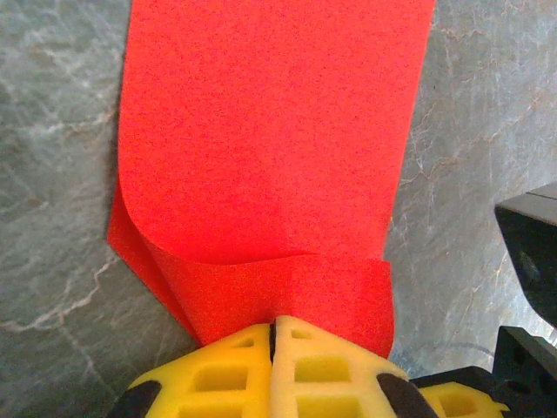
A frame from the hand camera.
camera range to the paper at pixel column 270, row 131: 0.085 m
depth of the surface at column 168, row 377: 0.064 m
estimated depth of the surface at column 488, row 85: 0.181 m
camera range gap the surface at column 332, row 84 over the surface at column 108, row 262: 0.033 m
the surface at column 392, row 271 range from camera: 0.136 m
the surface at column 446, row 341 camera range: 0.187 m
